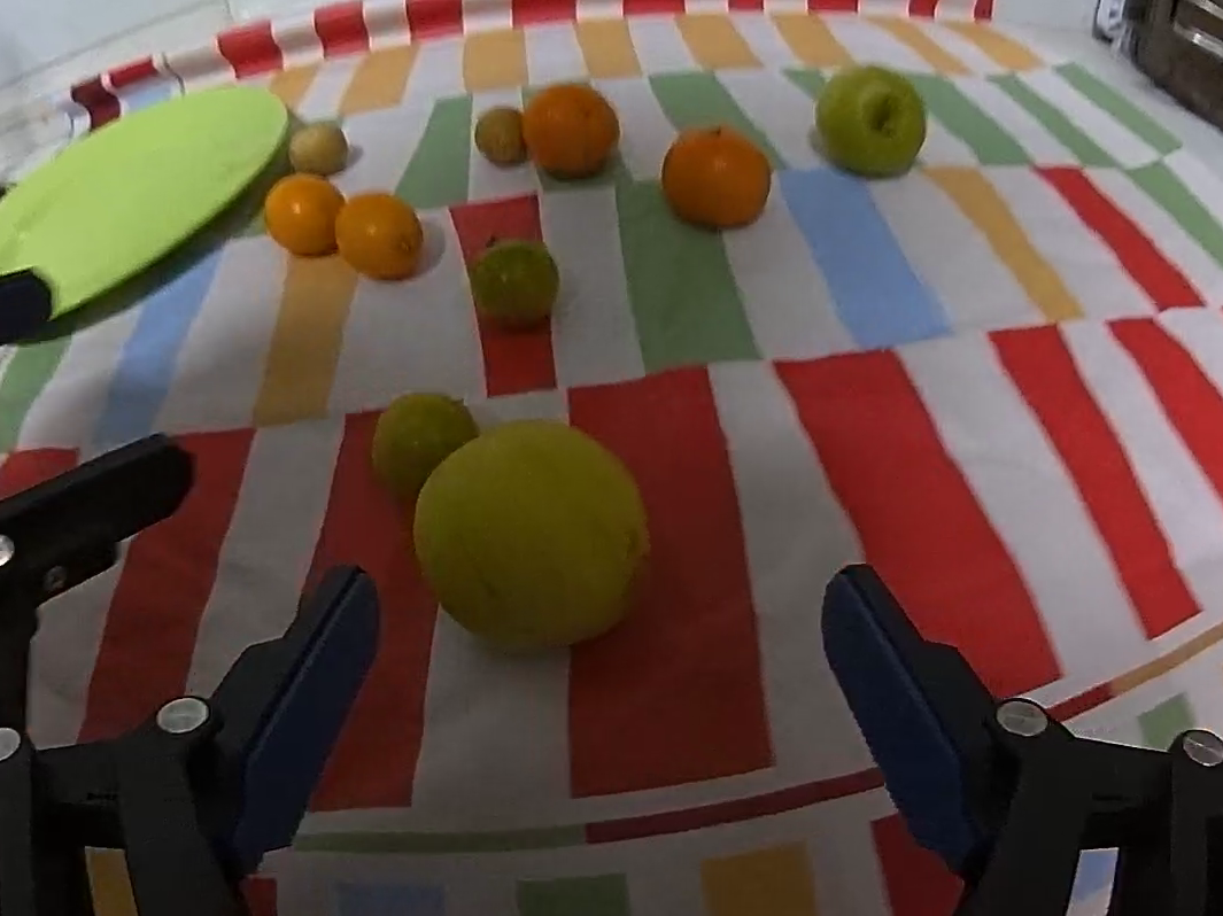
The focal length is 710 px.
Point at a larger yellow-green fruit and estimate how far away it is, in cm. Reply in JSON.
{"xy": [529, 527], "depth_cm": 13.2}
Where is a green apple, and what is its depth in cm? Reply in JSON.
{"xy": [874, 123], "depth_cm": 26.7}
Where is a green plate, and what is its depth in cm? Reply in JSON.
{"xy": [95, 216], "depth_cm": 30.9}
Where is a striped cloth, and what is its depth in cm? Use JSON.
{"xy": [1034, 377], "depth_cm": 20.4}
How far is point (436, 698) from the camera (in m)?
0.15
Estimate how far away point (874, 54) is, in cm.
39.6
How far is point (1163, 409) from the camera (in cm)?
19.0
